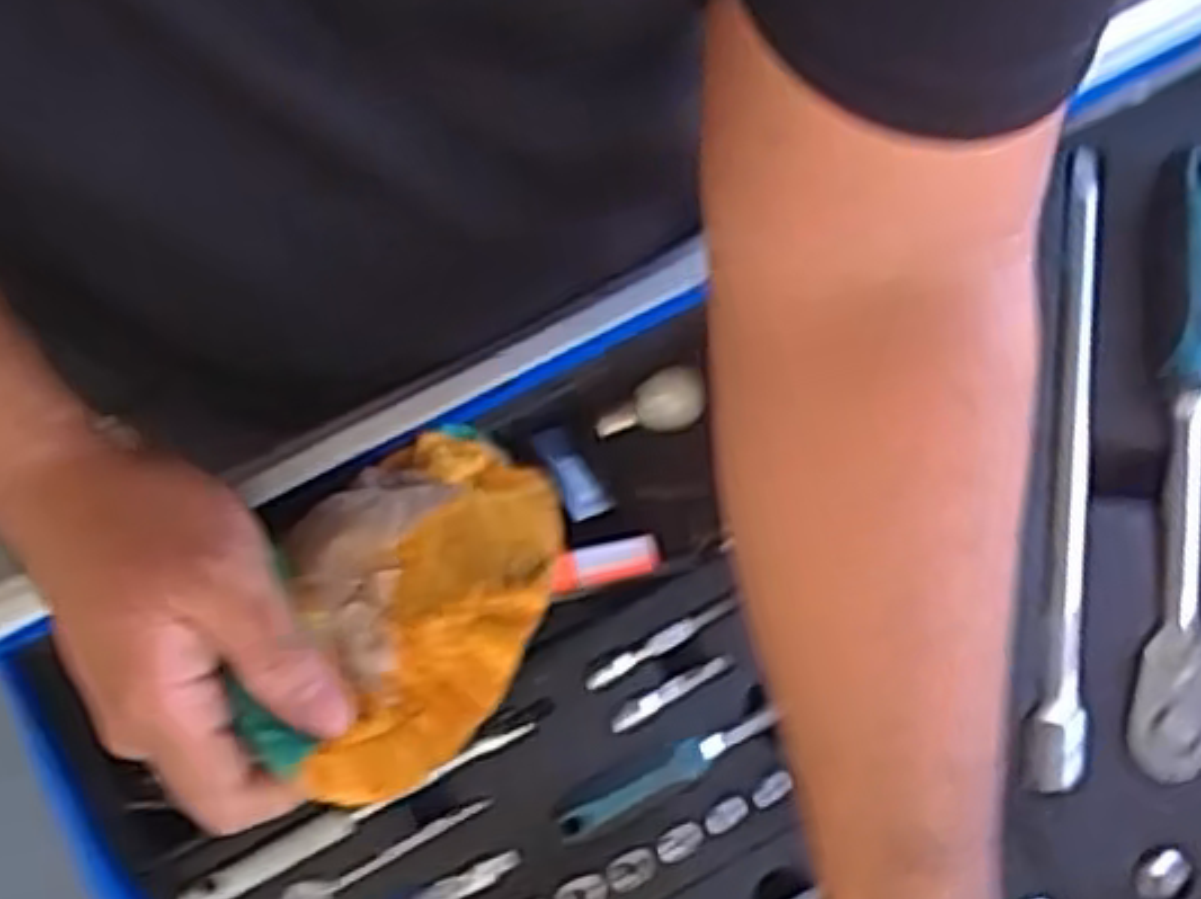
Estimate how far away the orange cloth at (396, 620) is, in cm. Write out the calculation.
Edges: (478, 437), (304, 802)
Actual span ≈ 13.5 cm
Apparent span = √((478 - 304)² + (802 - 437)²) = 404 px
Focal length ≈ 1360 px
Distance from the camera = focal length × actual span / apparent span = 1360 × 13.5 / 404 = 45.4 cm
